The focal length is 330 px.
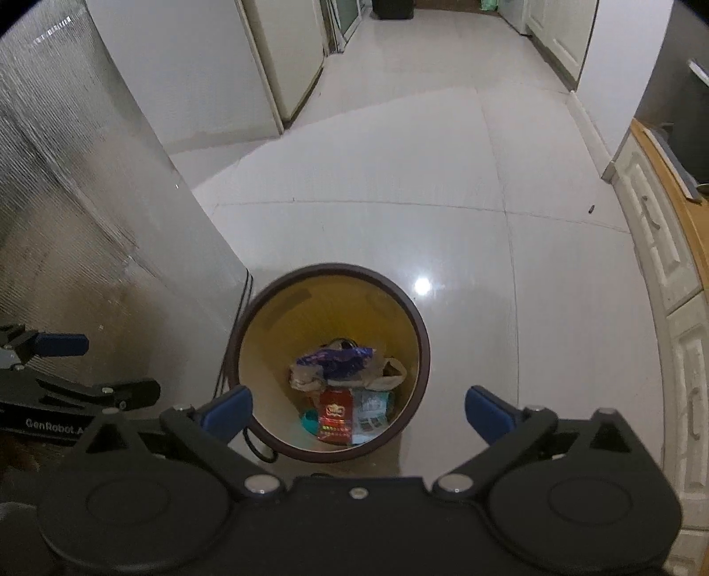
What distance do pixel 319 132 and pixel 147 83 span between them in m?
0.649

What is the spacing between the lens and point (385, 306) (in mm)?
446

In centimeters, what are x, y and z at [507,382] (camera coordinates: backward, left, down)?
(-59.2, -28.4, 14.8)

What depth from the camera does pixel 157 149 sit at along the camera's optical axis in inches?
14.70

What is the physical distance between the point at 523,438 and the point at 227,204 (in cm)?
96.9

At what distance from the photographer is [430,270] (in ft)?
2.329

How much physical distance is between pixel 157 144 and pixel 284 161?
1.925ft

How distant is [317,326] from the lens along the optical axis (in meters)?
0.542

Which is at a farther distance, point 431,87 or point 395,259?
point 431,87

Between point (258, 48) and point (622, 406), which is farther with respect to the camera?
point (258, 48)

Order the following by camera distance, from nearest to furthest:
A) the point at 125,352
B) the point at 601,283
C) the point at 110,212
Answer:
the point at 110,212 → the point at 125,352 → the point at 601,283

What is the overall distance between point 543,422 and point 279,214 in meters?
0.843

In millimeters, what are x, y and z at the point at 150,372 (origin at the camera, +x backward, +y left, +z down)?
(-407, 313, 98)

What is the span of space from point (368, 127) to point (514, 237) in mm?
580

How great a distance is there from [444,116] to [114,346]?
1.089m

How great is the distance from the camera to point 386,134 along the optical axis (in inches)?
36.24

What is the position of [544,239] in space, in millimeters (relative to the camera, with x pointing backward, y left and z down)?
(-712, -448, -165)

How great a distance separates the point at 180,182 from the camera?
44.1 cm

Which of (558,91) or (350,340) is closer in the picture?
(350,340)

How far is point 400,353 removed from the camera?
489mm

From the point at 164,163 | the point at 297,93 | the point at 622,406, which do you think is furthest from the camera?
the point at 297,93

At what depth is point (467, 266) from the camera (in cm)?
70.5

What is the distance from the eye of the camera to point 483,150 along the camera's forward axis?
0.857 metres
